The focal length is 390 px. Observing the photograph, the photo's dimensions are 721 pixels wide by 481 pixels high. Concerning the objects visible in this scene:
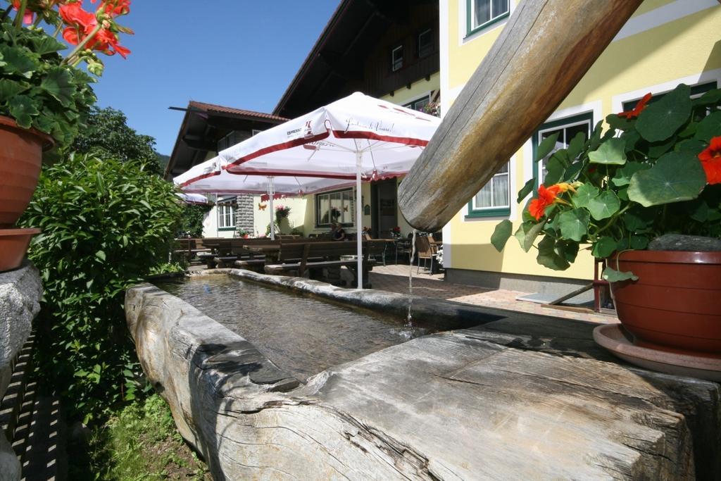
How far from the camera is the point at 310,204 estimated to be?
644 inches

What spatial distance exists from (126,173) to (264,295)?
1.71 meters

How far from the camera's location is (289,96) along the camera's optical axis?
14.4 meters

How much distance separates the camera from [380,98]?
12273 mm

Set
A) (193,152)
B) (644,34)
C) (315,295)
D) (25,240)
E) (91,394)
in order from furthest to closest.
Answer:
(193,152) → (644,34) → (315,295) → (91,394) → (25,240)

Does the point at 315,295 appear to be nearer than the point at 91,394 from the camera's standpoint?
No

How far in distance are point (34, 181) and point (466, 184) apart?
1297mm

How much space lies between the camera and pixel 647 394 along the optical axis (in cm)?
97

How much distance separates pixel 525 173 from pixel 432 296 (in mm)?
2499

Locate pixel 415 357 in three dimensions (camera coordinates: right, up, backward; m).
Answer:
(0.19, -0.42, -1.39)

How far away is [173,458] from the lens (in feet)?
7.84

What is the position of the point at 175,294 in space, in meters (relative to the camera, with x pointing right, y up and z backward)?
(-1.97, -0.57, -4.16)

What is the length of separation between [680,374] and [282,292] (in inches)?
143

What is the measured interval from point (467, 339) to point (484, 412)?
0.64 m

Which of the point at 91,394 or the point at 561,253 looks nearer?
the point at 561,253

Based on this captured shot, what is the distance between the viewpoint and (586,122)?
18.7 feet

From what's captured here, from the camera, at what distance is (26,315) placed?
3.17ft

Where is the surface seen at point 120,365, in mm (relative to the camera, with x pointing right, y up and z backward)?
(-1919, -998, -3123)

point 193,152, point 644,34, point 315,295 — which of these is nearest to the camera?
point 315,295

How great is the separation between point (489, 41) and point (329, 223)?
948cm

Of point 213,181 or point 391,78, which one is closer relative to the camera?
point 213,181

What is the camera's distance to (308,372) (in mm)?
2029

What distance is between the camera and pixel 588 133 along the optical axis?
5.74m
